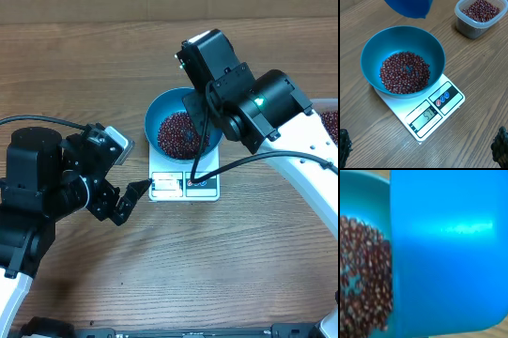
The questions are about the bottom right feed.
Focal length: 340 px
Point x=352, y=201 and the small blue scoop at x=453, y=236 are 223 millimeters apart.
The depth of point x=439, y=177 is 92 millimeters.
From the lens, point x=489, y=212 is about 91 millimeters away.
The Euclidean distance from point x=378, y=334 to point x=413, y=242 measures 228 millimeters.
Point x=472, y=215 sits 90 millimeters from the camera.
The camera sees point x=407, y=246 at a depth of 85 millimeters.
